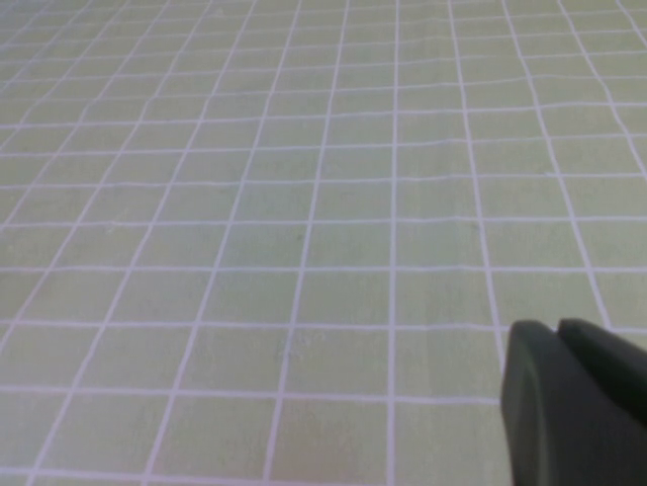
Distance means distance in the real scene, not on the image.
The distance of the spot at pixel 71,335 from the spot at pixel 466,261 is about 0.212 m.
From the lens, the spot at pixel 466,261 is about 0.335 m away.
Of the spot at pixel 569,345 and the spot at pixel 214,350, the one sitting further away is the spot at pixel 214,350.
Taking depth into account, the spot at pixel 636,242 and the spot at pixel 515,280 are 0.073 m apart.
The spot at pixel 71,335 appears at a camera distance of 0.318 m.
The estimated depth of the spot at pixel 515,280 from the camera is 0.322 m.
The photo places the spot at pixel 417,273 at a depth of 0.331 m.
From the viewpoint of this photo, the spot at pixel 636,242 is 0.335 m away.
